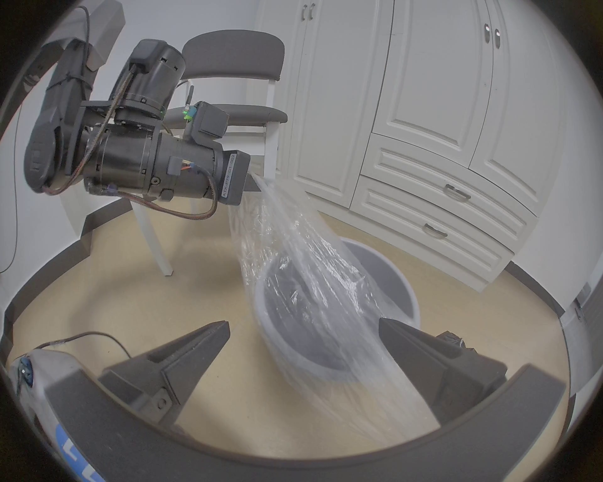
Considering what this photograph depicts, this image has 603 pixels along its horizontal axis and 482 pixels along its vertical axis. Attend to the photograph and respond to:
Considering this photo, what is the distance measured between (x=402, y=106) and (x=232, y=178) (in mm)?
692

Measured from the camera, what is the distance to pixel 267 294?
19.4cm

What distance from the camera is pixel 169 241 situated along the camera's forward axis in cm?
55.3

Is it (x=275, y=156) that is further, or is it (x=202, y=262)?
(x=202, y=262)

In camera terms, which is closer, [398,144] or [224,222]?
[398,144]

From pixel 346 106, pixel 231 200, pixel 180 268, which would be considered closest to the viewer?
pixel 231 200

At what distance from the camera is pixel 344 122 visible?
0.589 meters

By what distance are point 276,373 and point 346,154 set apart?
808mm

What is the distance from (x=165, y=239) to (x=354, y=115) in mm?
943

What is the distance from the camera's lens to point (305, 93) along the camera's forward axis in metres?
0.600

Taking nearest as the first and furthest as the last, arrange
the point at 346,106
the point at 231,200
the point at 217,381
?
the point at 231,200
the point at 217,381
the point at 346,106

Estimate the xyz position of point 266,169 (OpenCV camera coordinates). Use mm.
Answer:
(-74, -155, 327)

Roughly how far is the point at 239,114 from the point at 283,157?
0.674 metres

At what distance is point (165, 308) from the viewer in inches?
13.73

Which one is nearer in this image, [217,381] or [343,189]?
[217,381]

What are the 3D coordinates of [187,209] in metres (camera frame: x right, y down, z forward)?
(-0.603, -0.171, 0.748)

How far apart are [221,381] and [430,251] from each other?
2.896 ft

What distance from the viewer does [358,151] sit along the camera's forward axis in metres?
0.618

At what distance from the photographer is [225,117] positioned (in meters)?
0.130

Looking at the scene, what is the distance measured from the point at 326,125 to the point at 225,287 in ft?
2.528

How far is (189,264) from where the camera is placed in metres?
0.484

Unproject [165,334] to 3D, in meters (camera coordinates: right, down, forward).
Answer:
(-0.341, 0.233, 0.296)

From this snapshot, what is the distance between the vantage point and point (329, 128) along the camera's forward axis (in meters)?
0.636
